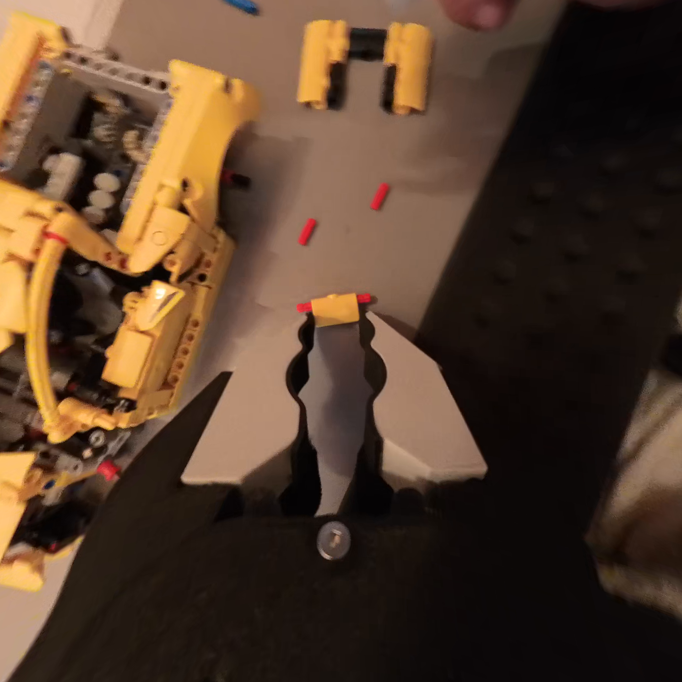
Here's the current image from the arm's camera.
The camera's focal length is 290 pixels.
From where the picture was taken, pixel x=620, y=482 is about 15.5 cm away.
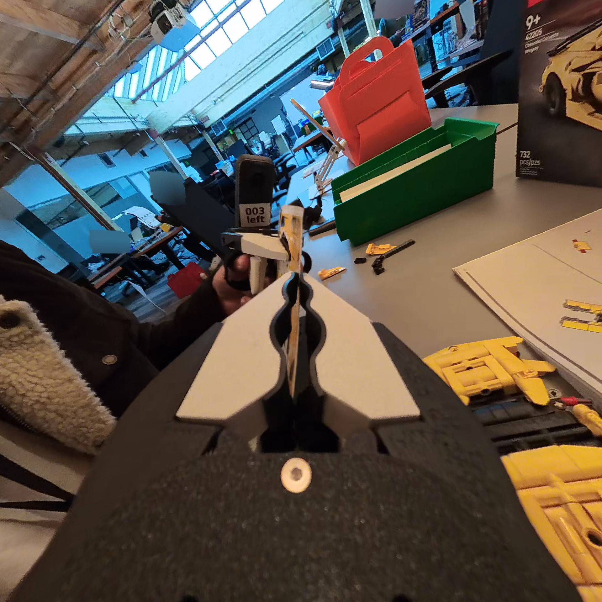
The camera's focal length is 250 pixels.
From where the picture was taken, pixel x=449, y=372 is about 21.3 cm away.
